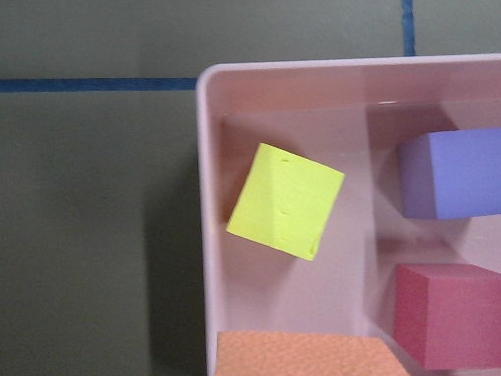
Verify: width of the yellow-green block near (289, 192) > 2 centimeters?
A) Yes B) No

A

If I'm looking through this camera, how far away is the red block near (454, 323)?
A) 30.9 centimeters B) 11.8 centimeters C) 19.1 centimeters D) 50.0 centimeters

A

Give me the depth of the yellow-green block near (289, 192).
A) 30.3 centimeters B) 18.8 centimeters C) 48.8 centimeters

A

